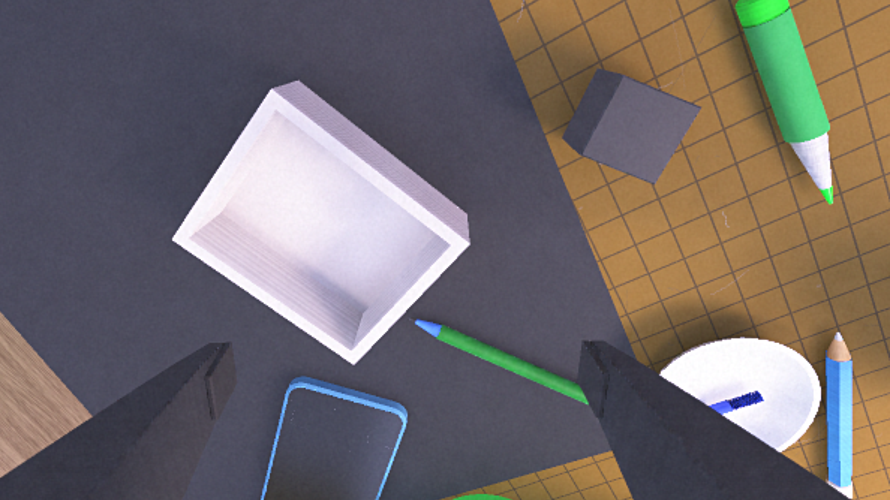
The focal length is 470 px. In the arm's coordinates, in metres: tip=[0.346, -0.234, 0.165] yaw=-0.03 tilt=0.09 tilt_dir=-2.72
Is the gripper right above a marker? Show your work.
Marker: pixel (788, 80)
Where the gripper would land: (423, 236)
Gap right in the image ≈ 0.142 m
Gap up in the image ≈ 0.077 m
Image right, in the arm's axes = (cos(yaw), sin(yaw)) = (cos(-0.03), sin(-0.03)) = (1.000, -0.030)
Image up, in the arm's axes = (-sin(yaw), cos(yaw)) = (0.030, 1.000)
Move = gap right * image right + gap up * image up = 0.142 * (1.000, -0.030) + 0.077 * (0.030, 1.000) = (0.144, 0.073) m
New position = tip + move = (0.346, -0.234) + (0.144, 0.073) = (0.490, -0.161) m
Distance to move = sqrt(0.144^2 + 0.073^2) = 0.161 m
Lined up (within 0.02 m)? 0.161 >= 0.02, so no
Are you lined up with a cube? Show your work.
Cube: pixel (628, 125)
Where the gripper would land: (423, 236)
Gap right in the image ≈ 0.077 m
Gap up in the image ≈ 0.062 m
Image right, in the arm's axes = (cos(yaw), sin(yaw)) = (cos(-0.03), sin(-0.03)) = (1.000, -0.030)
Image up, in the arm's axes = (-sin(yaw), cos(yaw)) = (0.030, 1.000)
Move = gap right * image right + gap up * image up = 0.077 * (1.000, -0.030) + 0.062 * (0.030, 1.000) = (0.079, 0.060) m
New position = tip + move = (0.346, -0.234) + (0.079, 0.060) = (0.425, -0.174) m
Distance to move = sqrt(0.079^2 + 0.060^2) = 0.099 m
Lined up (within 0.02 m)? 0.099 >= 0.02, so no
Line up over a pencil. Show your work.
Pencil: pixel (839, 415)
Where the gripper would land: (423, 236)
Gap right in the image ≈ 0.216 m
Gap up in the image ≈ -0.090 m
Image right, in the arm's axes = (cos(yaw), sin(yaw)) = (cos(-0.03), sin(-0.03)) = (1.000, -0.030)
Image up, in the arm's axes = (-sin(yaw), cos(yaw)) = (0.030, 1.000)
Move = gap right * image right + gap up * image up = 0.216 * (1.000, -0.030) + (-0.090) * (0.030, 1.000) = (0.213, -0.096) m
New position = tip + move = (0.346, -0.234) + (0.213, -0.096) = (0.559, -0.330) m
Distance to move = sqrt(0.213^2 + (-0.096)^2) = 0.234 m
Lined up already (within 0.02 m)? 0.234 >= 0.02, so no
